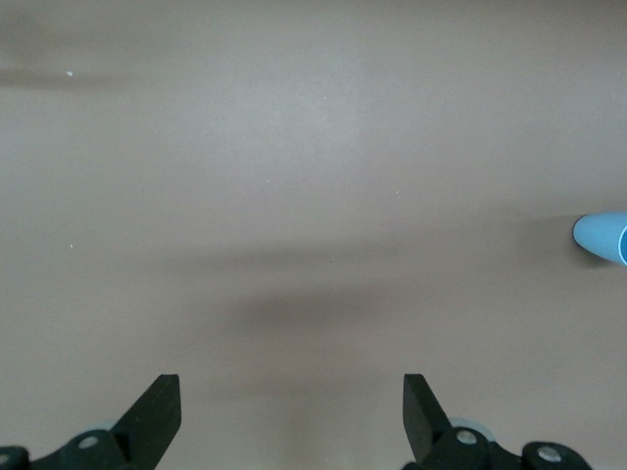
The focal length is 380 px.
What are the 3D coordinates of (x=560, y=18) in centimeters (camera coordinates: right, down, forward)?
(35.6, -32.2, 54.8)

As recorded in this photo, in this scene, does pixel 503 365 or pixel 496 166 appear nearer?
pixel 496 166

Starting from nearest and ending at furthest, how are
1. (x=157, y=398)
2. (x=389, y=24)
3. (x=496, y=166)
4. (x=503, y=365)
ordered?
(x=157, y=398) → (x=389, y=24) → (x=496, y=166) → (x=503, y=365)

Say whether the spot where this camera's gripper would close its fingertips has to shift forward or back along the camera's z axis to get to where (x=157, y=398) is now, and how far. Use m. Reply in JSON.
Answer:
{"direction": "back", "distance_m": 0.033}

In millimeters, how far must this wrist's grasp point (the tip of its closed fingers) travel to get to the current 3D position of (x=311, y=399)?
536

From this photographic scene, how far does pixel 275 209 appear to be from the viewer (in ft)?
1.93

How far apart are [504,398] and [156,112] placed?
74.4 cm

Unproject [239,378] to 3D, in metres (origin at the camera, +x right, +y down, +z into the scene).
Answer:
(-0.130, 0.236, 0.641)

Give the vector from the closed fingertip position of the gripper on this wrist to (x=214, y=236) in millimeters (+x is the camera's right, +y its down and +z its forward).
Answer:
(-149, -67, 427)

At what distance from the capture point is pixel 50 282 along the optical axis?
1.952ft

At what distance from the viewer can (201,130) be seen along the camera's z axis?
0.56 meters

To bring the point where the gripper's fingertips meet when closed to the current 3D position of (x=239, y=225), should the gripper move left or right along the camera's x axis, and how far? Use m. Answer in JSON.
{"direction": "left", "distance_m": 0.109}

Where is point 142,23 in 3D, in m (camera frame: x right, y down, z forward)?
(-0.244, -0.302, 0.528)

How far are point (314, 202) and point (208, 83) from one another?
0.23 meters

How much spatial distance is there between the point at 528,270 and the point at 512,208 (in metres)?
0.11

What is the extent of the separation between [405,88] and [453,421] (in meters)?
0.57

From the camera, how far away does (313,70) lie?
0.55 m

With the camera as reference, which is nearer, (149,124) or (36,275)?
(149,124)

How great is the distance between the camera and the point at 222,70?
1.784ft

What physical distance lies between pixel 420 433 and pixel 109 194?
1.909 ft

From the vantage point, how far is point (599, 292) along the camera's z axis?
639 millimetres

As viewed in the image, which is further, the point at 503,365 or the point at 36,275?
the point at 503,365

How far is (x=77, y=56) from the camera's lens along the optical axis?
1.747 feet

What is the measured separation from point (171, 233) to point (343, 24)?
0.40m

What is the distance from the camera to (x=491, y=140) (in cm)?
57.9

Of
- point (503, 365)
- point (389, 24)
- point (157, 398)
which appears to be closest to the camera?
point (157, 398)

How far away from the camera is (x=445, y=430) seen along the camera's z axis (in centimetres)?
11.3
